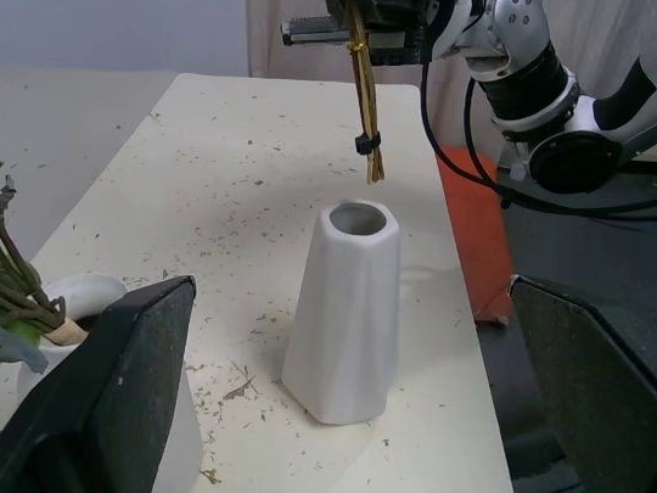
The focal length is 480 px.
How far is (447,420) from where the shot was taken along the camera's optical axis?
0.315 m

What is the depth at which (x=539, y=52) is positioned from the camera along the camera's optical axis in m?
0.345

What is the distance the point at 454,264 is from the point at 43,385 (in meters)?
0.404

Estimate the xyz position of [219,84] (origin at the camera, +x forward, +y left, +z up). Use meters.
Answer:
(0.749, 0.171, 0.254)

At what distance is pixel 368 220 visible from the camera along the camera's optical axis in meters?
0.262

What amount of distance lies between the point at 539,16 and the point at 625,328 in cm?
32.3

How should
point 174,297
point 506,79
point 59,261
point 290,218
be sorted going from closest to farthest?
point 174,297 < point 506,79 < point 59,261 < point 290,218

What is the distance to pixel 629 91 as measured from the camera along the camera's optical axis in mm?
361

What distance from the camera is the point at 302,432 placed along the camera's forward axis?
30.1 centimetres

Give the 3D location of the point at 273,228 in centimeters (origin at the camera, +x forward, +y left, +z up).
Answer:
(46.5, 5.4, 1.7)

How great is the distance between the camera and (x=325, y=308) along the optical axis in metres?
0.256

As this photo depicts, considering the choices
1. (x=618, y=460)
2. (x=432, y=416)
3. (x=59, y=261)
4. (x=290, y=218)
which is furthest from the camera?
(x=290, y=218)

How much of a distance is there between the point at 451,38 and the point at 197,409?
0.274 metres

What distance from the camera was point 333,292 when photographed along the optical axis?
25.0 centimetres

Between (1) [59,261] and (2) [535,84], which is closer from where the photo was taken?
(2) [535,84]

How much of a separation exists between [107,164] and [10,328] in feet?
1.372

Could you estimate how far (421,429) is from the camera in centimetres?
30.9

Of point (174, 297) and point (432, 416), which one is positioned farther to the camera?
point (432, 416)

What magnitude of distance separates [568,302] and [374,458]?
24.0 centimetres

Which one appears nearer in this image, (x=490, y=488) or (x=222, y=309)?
(x=490, y=488)

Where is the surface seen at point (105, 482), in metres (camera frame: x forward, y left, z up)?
(0.061, 0.030, -0.032)

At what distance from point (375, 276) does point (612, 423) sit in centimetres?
17.5

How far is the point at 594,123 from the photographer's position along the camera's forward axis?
0.374 m
